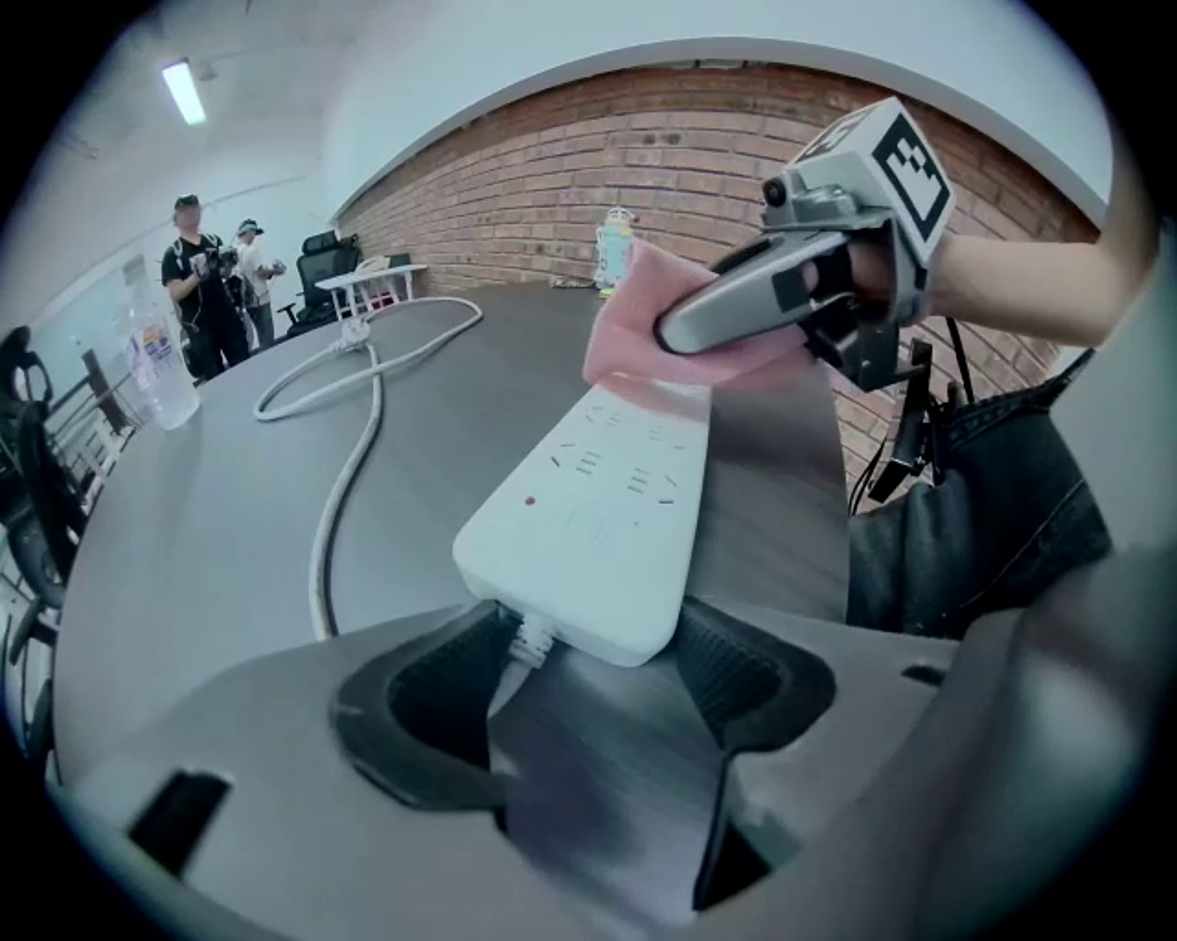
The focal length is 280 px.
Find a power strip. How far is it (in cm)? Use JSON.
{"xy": [582, 541], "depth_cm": 10.2}
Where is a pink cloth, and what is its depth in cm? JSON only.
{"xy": [622, 344], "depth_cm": 14.3}
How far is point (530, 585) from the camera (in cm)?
8.7
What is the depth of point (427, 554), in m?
0.119
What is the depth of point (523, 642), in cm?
10.3
